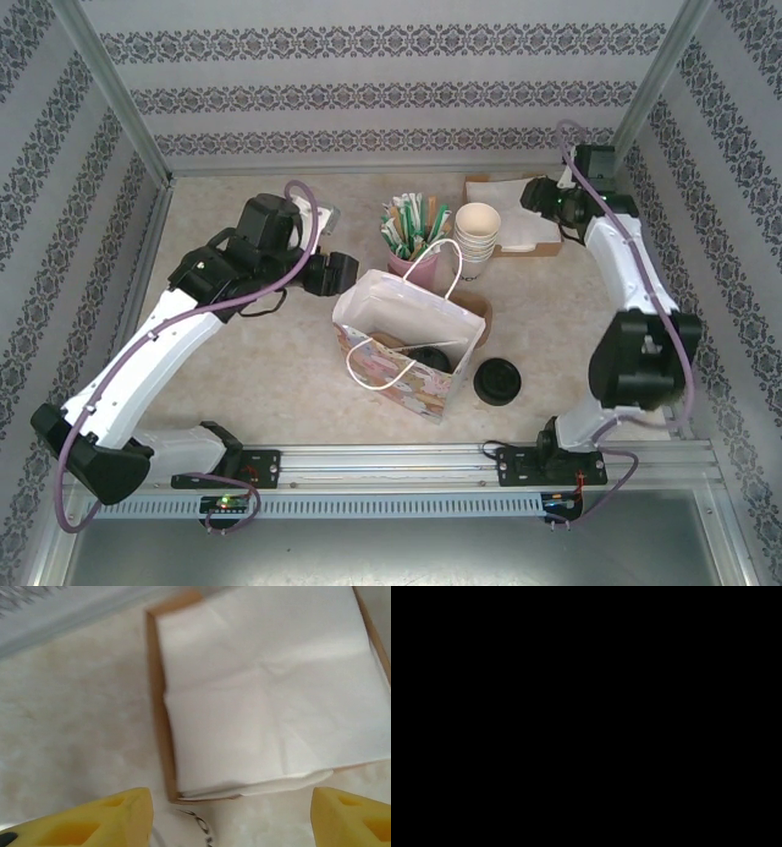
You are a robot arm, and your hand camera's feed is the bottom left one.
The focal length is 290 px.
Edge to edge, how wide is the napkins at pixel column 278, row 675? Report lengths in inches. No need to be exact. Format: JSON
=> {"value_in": 8}
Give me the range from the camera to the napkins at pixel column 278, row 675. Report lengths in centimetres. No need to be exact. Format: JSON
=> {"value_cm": 27}
